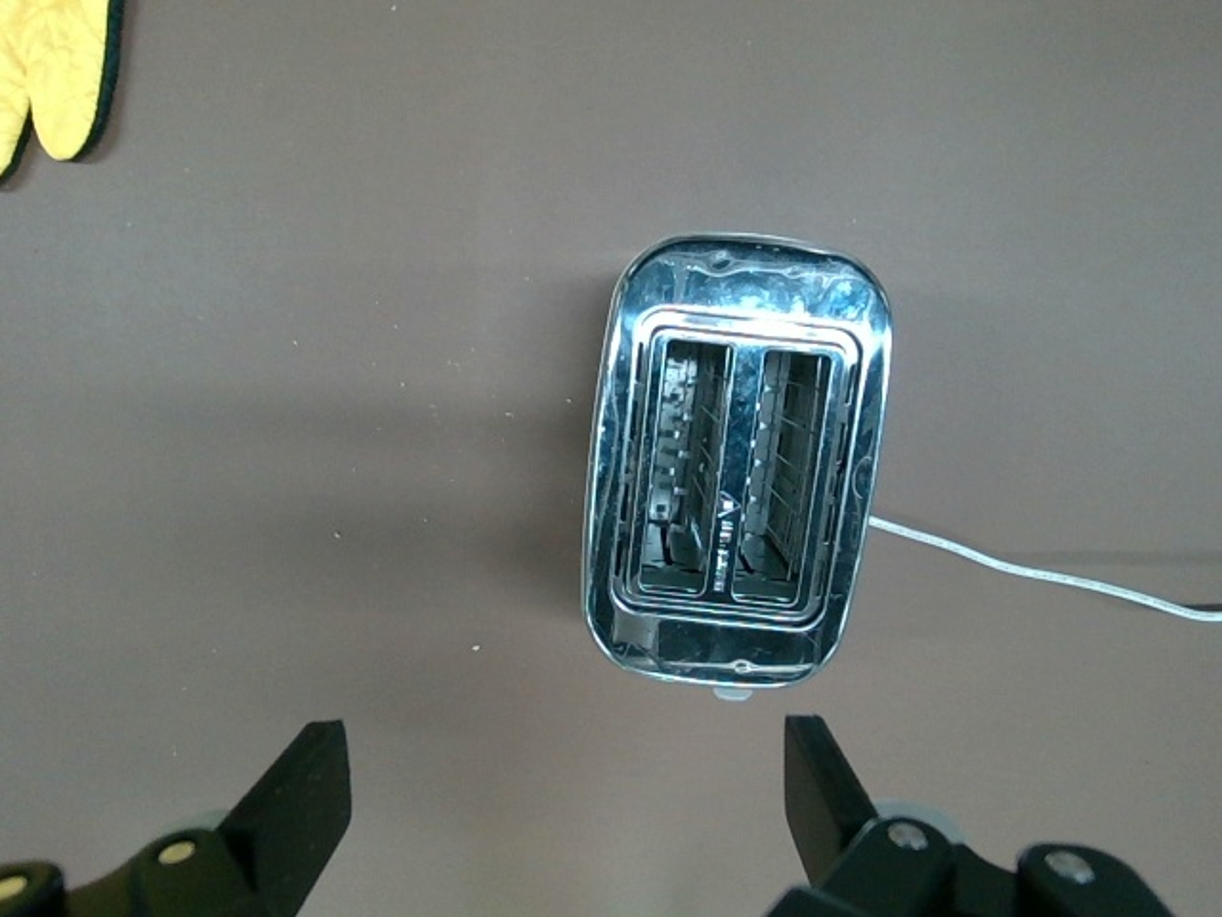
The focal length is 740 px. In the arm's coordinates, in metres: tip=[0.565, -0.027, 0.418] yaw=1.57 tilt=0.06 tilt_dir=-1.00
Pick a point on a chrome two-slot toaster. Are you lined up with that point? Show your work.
Chrome two-slot toaster: at (737, 476)
Where the gripper would land: (612, 505)
Error right in the picture ≈ 0.068 m
Error up in the picture ≈ 0.015 m
Picture right, in the arm's axes = (cos(yaw), sin(yaw)) = (cos(1.57), sin(1.57)) = (0.001, 1.000)
Picture up, in the arm's axes = (-sin(yaw), cos(yaw)) = (-1.000, 0.001)
Move = error right · picture right + error up · picture up = 0.068 · (0.001, 1.000) + 0.015 · (-1.000, 0.001) = (-0.015, 0.068) m
Goal = tip + move = (0.565, -0.027) + (-0.015, 0.068) = (0.550, 0.041) m
Length of the move = √((-0.015)² + 0.068²) = 0.070 m
Lined up (within 0.02 m)? 0.070 ≥ 0.02, so no
